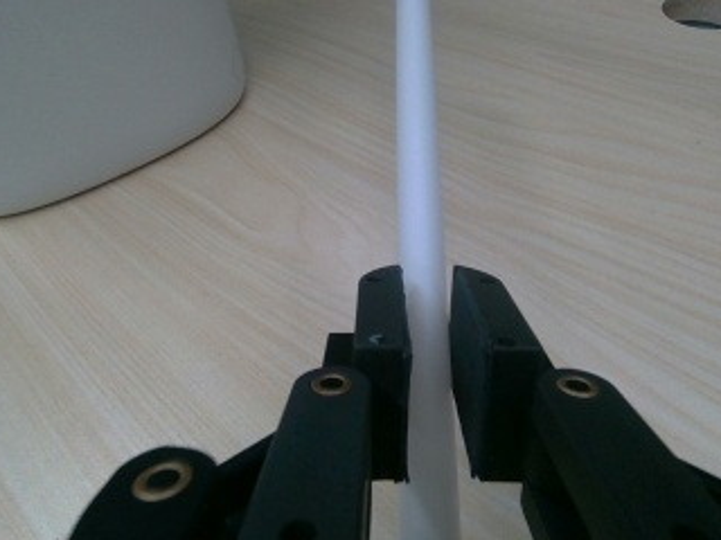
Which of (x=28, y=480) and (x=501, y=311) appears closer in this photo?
(x=501, y=311)

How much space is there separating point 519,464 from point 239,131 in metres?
0.24

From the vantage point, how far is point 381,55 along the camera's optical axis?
0.30 metres

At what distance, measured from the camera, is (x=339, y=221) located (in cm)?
21.6

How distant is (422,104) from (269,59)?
0.683 ft

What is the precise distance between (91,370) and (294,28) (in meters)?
0.26

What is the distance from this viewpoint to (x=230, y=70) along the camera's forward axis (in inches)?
10.41

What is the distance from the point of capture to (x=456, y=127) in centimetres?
24.6

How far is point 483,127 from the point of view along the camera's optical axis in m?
0.24

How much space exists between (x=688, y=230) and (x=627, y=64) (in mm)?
122

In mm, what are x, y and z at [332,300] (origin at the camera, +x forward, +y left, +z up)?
(191, 11, -12)

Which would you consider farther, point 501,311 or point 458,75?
point 458,75

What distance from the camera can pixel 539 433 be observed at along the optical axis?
0.215 feet

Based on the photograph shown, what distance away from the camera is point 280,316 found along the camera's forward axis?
189 millimetres

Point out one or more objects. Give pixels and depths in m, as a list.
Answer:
- thin white stick [420, 178]: 0.119 m

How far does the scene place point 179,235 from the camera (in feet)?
0.73

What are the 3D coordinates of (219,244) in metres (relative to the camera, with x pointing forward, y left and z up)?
(0.216, 0.061, 0.011)

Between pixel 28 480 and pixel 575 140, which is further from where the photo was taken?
pixel 575 140
